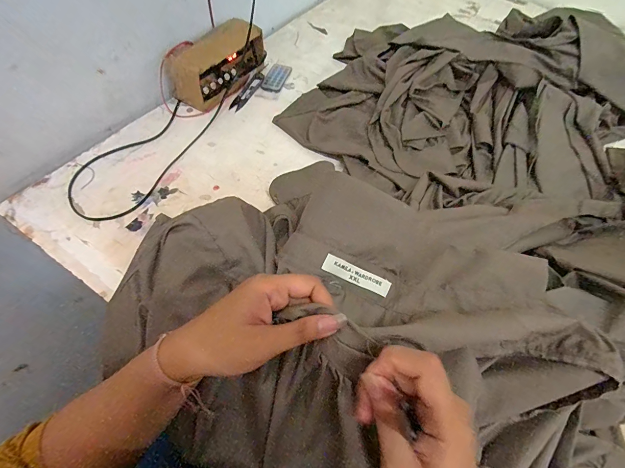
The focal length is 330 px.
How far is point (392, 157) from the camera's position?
1.646ft

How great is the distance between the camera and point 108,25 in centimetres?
46.3

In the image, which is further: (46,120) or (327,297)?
(46,120)

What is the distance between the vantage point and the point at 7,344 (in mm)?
585

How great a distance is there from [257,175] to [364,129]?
0.616ft

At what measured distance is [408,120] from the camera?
1.709 feet

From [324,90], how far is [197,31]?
247 millimetres

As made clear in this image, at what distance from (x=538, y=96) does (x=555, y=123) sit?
0.207 feet

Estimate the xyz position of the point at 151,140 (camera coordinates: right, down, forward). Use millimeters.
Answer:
(-263, -152, 534)

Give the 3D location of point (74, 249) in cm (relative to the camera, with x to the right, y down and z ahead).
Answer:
(-31.3, 2.1, 43.1)

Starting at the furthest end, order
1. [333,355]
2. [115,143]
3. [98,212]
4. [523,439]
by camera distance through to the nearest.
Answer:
[115,143], [98,212], [523,439], [333,355]

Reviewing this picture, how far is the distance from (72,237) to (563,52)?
0.84m

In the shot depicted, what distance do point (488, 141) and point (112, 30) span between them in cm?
59.0

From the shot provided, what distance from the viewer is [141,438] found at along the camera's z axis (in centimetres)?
26.6

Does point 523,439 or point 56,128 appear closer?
point 523,439

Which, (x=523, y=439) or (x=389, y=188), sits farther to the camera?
(x=389, y=188)

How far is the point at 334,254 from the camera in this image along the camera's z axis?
0.921 feet

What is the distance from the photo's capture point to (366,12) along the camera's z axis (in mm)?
815

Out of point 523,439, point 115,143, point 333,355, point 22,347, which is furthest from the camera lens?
point 22,347

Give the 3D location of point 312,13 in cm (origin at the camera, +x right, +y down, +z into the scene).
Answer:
(-0.1, -53.1, 78.8)

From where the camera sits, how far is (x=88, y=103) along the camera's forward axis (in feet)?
1.64

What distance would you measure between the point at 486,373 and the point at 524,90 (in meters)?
0.47

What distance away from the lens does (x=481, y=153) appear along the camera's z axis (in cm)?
52.2
